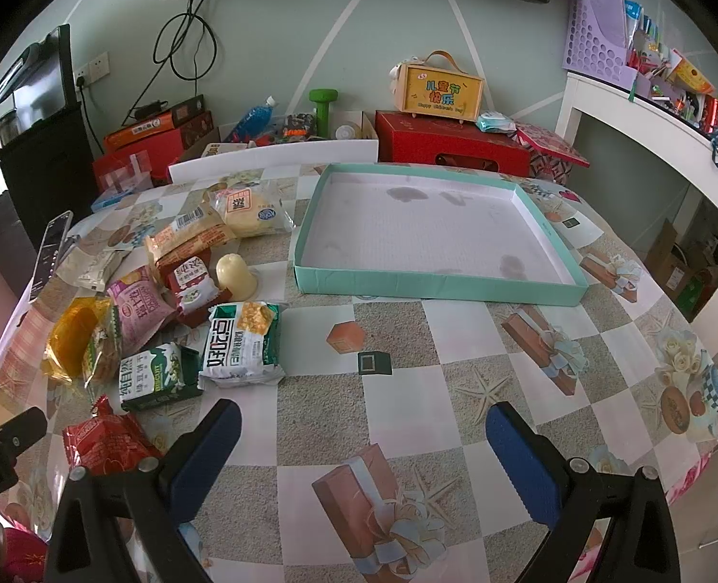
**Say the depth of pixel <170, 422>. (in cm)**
17.1 centimeters.

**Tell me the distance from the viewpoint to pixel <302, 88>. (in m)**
0.636 meters.

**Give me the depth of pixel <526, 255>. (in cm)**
31.0 centimeters.

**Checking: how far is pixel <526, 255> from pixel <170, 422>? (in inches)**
15.5 inches.

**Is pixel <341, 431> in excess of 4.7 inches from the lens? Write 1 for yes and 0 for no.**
1

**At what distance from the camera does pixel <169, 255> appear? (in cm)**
26.1 centimeters.

